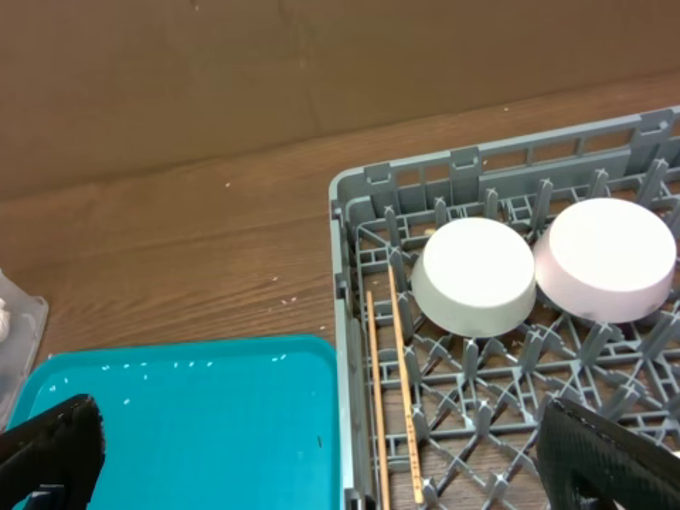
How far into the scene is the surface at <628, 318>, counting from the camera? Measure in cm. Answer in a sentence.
The camera is 40.7 centimetres from the surface at <628, 318>.
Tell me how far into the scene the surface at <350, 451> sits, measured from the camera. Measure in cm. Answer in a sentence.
It's about 35.3 centimetres away.
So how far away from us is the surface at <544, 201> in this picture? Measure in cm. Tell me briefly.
Close to 50.4 centimetres.
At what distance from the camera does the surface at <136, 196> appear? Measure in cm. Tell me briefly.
73.9 centimetres or so.
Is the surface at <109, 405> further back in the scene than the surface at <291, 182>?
no
